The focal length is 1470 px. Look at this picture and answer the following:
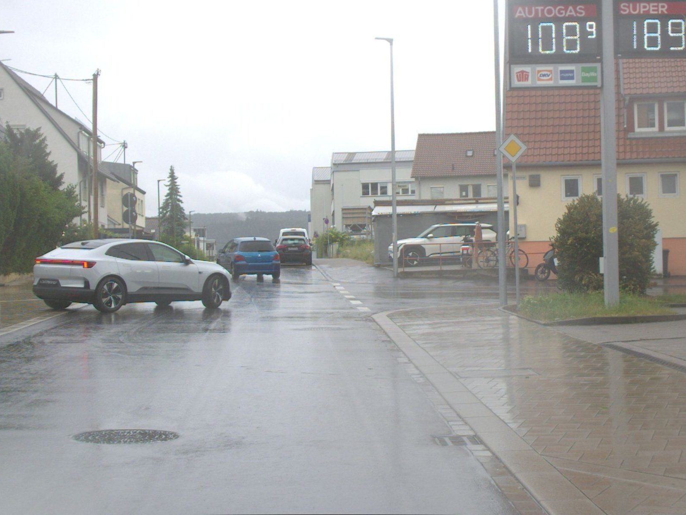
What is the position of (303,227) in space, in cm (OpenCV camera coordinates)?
(-208, -156, 7710)

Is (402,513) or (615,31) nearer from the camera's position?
(402,513)

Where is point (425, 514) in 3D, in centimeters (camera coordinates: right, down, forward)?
(45, 140, 807)

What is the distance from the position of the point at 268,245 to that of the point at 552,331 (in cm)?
2906

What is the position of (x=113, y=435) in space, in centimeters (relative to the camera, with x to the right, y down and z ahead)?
(-178, 137, 1138)

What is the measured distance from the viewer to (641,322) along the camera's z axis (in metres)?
23.3

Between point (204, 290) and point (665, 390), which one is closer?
point (665, 390)

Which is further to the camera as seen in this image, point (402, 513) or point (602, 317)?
point (602, 317)

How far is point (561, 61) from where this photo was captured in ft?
82.1

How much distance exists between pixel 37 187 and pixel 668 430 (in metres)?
37.6

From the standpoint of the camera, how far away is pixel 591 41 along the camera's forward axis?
988 inches

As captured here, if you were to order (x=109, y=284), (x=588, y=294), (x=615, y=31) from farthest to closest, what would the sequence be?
(x=109, y=284) > (x=588, y=294) > (x=615, y=31)

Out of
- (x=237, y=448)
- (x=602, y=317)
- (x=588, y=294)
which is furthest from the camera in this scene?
(x=588, y=294)

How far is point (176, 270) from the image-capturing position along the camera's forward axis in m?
31.9

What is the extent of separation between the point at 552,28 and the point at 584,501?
1749 cm

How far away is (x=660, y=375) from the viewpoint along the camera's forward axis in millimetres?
15062

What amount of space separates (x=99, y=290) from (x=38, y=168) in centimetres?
1901

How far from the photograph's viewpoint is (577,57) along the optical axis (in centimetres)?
2705

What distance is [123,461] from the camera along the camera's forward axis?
993 cm

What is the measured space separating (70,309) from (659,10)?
13553mm

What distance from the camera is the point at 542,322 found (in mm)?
23996

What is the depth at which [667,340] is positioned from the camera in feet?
65.2

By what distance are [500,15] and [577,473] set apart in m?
18.8
